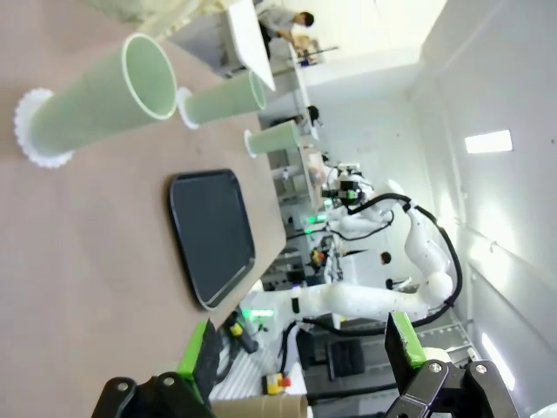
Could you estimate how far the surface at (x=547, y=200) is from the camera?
Estimated at 2.10 m.

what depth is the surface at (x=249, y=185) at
The surface at (x=249, y=185) sits about 0.95 m away.

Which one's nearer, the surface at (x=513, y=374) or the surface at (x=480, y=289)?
The surface at (x=513, y=374) is the nearer one.

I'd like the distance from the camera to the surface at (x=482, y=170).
Roughly 3.26 m.

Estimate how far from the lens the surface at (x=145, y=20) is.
It's 0.63 m away.

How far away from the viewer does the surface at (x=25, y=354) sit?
0.21 m, roughly.

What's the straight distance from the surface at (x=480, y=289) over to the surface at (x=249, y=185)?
It's about 4.12 m.

